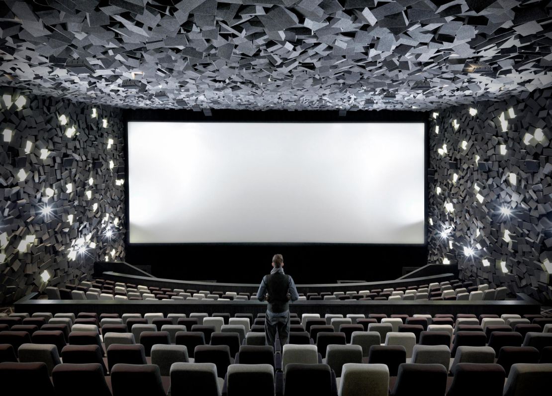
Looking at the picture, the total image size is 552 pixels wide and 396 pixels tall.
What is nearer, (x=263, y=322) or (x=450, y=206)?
(x=263, y=322)

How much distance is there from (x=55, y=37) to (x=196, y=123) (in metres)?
7.45

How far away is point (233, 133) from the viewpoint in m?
12.9

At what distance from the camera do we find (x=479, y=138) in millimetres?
10234

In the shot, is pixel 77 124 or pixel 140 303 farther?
pixel 77 124

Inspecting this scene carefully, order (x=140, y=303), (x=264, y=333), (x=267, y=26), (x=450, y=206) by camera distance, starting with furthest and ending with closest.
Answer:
(x=450, y=206) > (x=140, y=303) > (x=267, y=26) > (x=264, y=333)

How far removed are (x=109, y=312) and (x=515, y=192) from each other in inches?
378

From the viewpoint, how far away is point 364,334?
3.83 metres

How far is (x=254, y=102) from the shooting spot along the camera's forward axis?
36.0 ft

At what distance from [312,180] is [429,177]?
420 centimetres

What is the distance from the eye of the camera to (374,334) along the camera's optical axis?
12.5 feet

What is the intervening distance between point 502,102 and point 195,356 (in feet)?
32.5

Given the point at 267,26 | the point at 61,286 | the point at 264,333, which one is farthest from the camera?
the point at 61,286

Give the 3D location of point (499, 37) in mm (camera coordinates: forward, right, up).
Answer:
(5406, 3389, 2432)

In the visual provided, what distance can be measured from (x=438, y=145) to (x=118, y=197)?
1133 centimetres

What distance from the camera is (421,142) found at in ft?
41.9

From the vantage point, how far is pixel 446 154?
11875 mm

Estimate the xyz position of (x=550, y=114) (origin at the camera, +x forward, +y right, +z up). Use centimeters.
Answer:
(784, 604, 184)

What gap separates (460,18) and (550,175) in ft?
16.6

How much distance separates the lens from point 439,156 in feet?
40.4

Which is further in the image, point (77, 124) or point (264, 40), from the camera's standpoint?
point (77, 124)

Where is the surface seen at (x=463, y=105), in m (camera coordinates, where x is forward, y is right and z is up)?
(10.85, 5.70, 2.81)

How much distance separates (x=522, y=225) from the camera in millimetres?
8695
